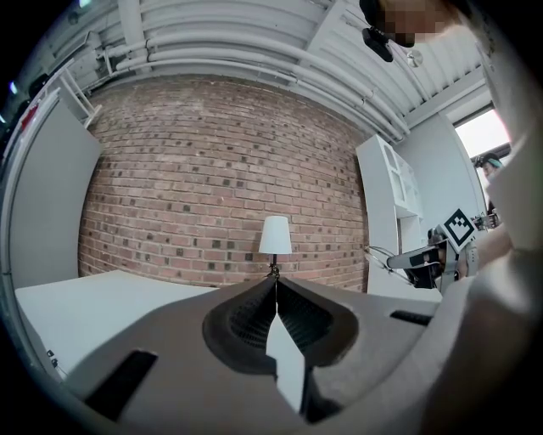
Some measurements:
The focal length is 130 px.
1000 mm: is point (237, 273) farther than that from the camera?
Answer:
No
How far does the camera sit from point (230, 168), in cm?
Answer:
71.0
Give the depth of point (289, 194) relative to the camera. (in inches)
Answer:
31.5
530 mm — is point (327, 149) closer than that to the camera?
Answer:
No
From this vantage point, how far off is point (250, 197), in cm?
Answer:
71.9
